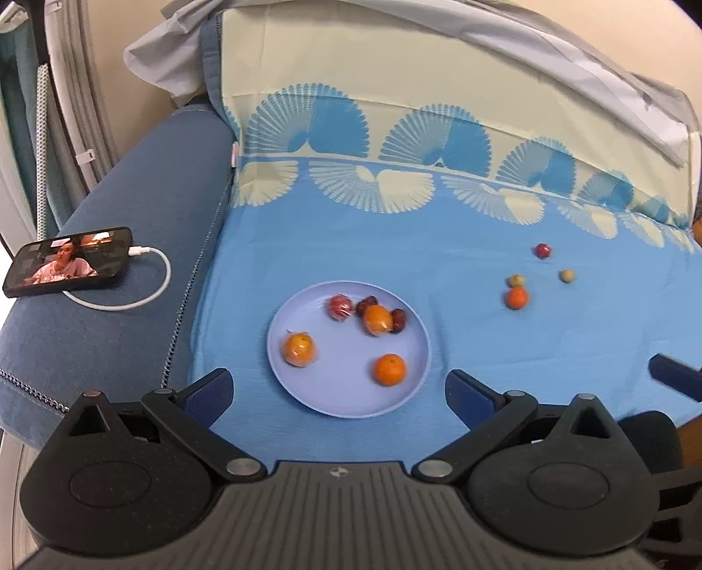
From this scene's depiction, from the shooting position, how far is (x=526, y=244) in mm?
591

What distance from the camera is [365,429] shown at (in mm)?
344

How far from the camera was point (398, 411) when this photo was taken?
36.0 centimetres

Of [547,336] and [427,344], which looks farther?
[547,336]

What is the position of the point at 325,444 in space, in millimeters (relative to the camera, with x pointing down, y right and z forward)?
(167, -18, 331)

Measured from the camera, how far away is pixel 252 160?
644 mm

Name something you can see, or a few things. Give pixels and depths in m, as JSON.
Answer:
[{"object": "red fruit", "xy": [543, 251], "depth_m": 0.557}, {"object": "phone", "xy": [68, 261], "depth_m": 0.246}, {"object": "pale blue plate", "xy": [334, 395], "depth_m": 0.370}]

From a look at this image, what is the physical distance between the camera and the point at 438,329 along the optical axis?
0.449 meters

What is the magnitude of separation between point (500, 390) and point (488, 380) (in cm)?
2.1

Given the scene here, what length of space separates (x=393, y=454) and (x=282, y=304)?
0.824 feet

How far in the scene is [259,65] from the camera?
1.766ft

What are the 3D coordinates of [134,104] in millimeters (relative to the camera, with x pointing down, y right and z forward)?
(-566, -625, 709)

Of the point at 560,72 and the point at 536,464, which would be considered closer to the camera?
the point at 536,464

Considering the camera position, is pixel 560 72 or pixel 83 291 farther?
pixel 560 72

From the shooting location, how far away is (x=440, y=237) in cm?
58.6

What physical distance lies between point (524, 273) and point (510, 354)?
194 millimetres

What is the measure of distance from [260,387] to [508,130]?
76.4cm

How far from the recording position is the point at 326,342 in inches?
16.44
